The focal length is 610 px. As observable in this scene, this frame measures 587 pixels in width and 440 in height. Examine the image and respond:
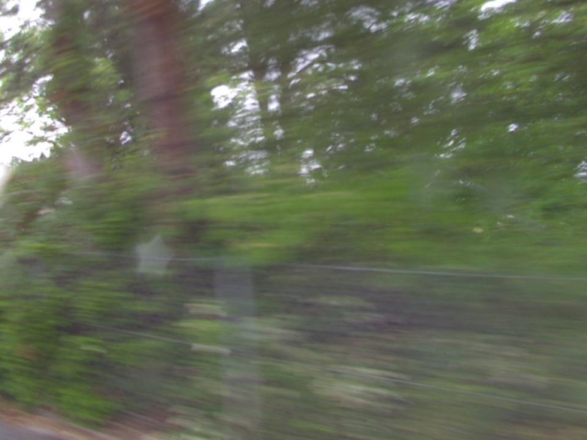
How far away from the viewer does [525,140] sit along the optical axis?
2747 millimetres

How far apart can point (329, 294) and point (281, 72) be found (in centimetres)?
198

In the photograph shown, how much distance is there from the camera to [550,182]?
2.68 meters

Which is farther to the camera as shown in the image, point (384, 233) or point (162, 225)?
point (162, 225)

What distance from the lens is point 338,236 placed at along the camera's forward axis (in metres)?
2.96

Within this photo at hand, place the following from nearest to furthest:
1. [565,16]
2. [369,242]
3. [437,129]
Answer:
[437,129] → [565,16] → [369,242]

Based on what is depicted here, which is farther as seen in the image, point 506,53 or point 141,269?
point 141,269

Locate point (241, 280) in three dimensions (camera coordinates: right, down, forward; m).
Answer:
(-0.35, 0.39, 4.06)

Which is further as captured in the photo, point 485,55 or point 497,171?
point 485,55

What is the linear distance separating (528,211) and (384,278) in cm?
1049

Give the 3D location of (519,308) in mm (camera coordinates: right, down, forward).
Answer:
(1234, 476, 3591)

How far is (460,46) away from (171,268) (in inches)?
87.0

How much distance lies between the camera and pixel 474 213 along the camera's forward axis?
3.30 meters

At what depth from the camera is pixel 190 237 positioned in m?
3.65

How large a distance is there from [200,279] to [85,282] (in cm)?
120

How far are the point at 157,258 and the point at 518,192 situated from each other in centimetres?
251

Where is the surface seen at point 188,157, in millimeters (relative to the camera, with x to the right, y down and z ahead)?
(-689, -403, 3923)

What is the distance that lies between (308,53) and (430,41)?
53 centimetres

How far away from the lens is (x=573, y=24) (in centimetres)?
307

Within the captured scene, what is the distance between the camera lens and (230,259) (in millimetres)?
3830

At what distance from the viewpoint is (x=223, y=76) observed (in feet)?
12.0

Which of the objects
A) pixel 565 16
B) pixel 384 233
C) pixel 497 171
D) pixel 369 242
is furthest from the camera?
pixel 384 233

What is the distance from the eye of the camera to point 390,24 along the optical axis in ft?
7.77
